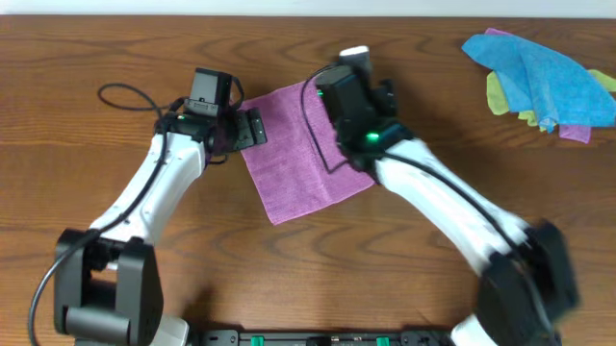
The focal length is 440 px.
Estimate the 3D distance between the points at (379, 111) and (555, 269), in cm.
37.0
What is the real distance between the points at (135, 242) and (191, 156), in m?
0.153
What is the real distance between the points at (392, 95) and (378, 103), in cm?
3.0
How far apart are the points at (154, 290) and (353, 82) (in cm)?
35.5
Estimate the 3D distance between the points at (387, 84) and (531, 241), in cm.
35.7
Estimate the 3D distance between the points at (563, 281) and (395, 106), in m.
0.382
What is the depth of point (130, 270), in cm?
42.4
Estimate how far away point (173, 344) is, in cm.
64.2
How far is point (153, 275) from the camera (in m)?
0.451
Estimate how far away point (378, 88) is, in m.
0.705
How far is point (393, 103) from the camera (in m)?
0.737
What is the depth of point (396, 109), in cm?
74.2
